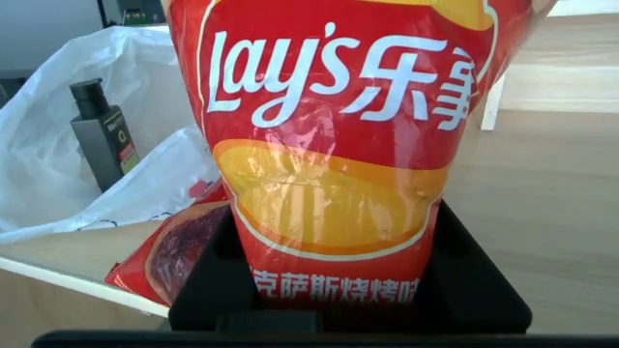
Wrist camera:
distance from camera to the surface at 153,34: 16.0in
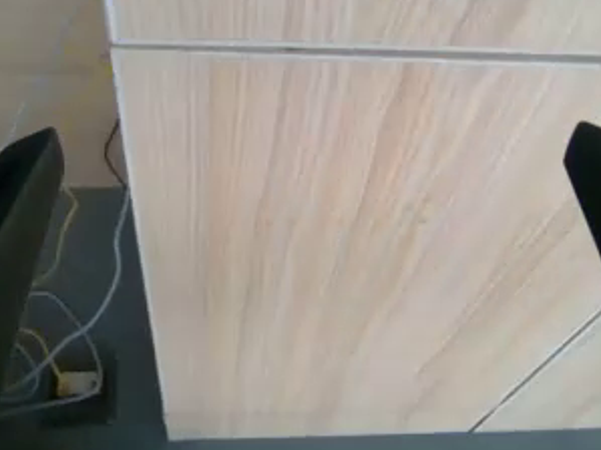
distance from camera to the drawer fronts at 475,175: 17.2in
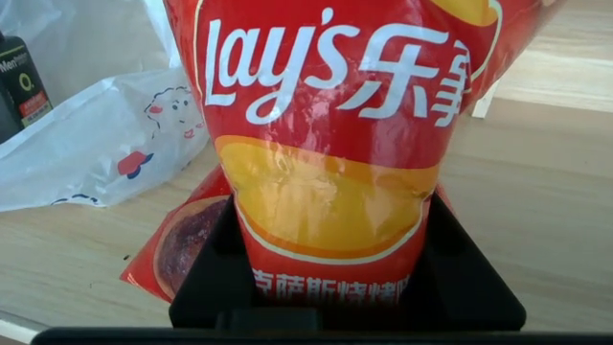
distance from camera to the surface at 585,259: 8.7in
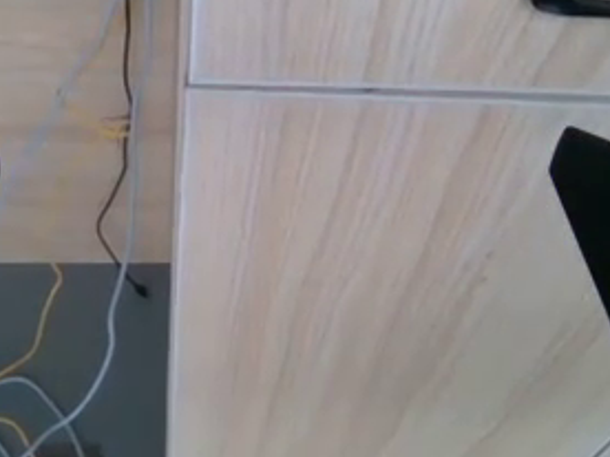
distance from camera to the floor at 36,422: 41.6in
